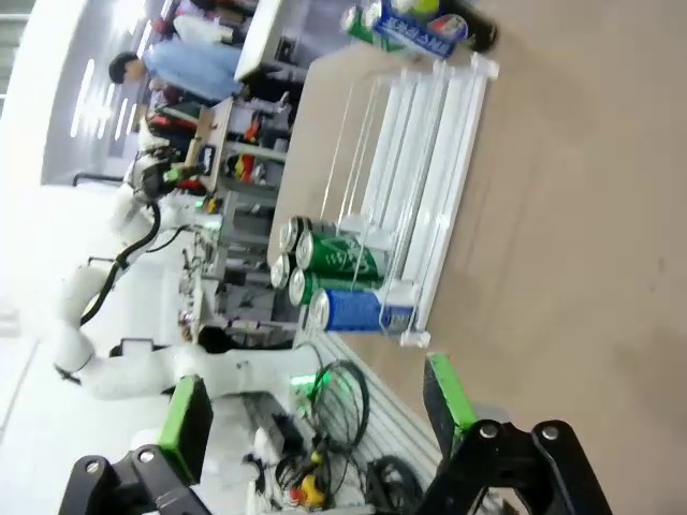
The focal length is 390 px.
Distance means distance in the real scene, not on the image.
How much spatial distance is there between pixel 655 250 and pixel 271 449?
1.240 meters

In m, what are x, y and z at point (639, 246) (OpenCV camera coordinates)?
(0.253, -0.017, 0.268)

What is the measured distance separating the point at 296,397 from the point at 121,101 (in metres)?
6.208

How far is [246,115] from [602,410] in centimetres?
480.4

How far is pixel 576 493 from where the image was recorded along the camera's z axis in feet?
0.229

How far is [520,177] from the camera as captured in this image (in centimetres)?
39.2

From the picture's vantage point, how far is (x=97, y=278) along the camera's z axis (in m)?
0.870

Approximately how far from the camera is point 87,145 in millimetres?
4429

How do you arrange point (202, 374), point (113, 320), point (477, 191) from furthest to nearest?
point (113, 320), point (202, 374), point (477, 191)

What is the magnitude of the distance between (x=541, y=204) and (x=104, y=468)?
0.409 metres

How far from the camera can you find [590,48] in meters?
0.306

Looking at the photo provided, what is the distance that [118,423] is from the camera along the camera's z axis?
2.858m

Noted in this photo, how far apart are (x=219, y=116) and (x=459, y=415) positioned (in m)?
2.536

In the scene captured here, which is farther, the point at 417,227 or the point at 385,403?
the point at 385,403

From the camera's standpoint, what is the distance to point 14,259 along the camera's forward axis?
2998 mm

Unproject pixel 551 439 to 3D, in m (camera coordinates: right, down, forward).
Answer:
(0.056, 0.047, 0.088)

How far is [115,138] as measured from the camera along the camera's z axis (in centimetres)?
546.5

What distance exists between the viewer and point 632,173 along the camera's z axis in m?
0.275

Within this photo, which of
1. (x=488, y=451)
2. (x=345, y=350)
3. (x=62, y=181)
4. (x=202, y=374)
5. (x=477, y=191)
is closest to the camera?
(x=488, y=451)

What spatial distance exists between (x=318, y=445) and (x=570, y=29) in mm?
943

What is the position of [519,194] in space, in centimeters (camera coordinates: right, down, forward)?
(19.0, -7.7, 39.3)

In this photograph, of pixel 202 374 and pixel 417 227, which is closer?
pixel 417 227

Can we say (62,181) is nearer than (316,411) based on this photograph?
No
